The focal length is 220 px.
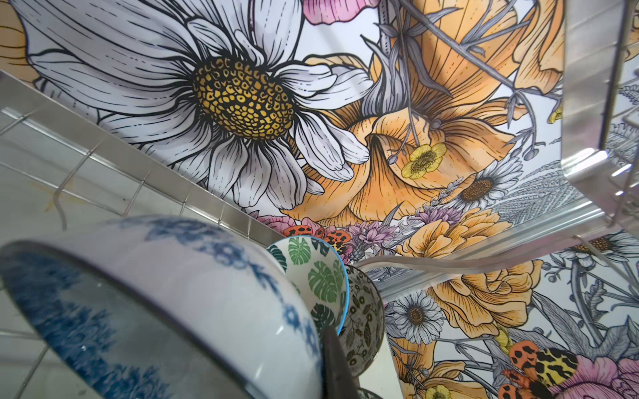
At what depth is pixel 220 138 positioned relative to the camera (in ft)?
0.879

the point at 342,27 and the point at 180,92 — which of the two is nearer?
the point at 342,27

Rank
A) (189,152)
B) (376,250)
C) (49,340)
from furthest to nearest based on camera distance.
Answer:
1. (376,250)
2. (189,152)
3. (49,340)

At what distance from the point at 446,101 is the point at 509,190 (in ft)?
0.840

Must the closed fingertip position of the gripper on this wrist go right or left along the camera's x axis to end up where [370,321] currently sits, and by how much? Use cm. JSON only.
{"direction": "right", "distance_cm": 6.5}

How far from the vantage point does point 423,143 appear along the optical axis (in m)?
0.308

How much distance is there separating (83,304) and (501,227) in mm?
653

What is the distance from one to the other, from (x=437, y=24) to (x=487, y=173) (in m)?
0.252

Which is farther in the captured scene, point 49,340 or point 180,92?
point 180,92

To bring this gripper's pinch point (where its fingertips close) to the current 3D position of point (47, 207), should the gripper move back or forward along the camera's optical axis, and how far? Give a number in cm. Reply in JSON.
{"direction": "forward", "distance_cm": 5.1}

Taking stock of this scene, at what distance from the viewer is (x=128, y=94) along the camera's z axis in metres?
0.223

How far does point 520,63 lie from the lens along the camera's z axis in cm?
24.9

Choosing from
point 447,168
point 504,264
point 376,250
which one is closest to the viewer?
point 504,264

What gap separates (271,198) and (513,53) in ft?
1.092

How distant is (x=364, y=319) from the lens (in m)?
0.261

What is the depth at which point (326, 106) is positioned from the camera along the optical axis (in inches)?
10.01

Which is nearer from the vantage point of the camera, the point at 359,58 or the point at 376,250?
the point at 359,58

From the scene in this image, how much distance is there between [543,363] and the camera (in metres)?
0.411

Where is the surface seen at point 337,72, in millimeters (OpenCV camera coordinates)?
(25, -134, 231)

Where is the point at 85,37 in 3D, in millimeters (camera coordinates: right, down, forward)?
(-191, -138, 189)

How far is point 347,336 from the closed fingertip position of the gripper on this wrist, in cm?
20.8

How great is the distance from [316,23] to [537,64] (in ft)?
0.838

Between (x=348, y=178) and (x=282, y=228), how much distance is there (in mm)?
151

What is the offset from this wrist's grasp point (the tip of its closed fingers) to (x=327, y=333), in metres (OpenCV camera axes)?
(0.006, -0.009, -0.012)

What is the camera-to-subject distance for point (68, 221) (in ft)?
0.491

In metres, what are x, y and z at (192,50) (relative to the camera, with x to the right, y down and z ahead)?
(-0.109, -0.137, 0.203)

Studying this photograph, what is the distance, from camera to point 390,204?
0.393 meters
